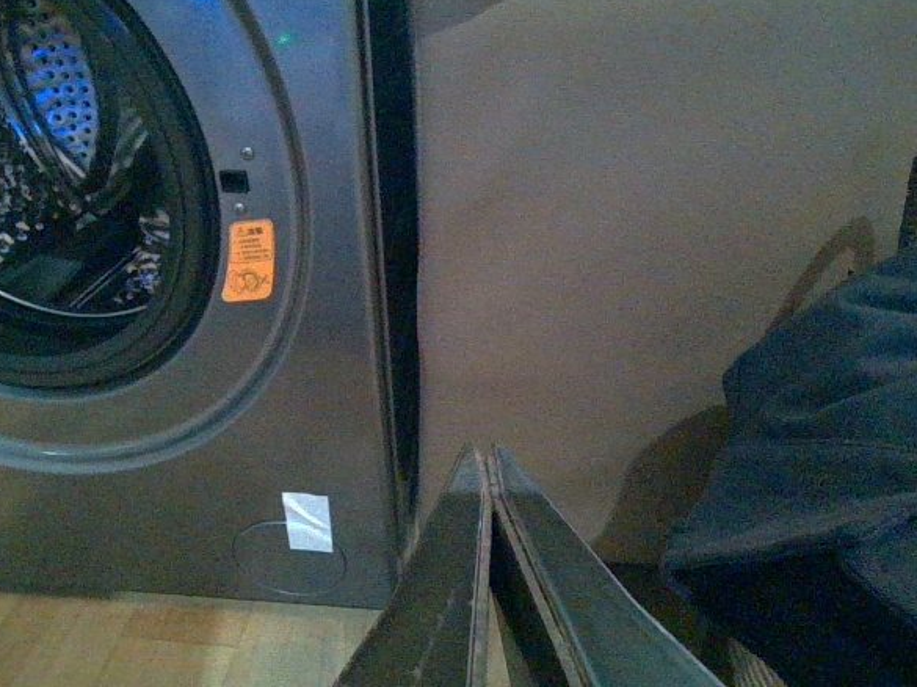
The dark navy clothes at (x=823, y=435) lies roughly 0.229 meters from the fingertips.
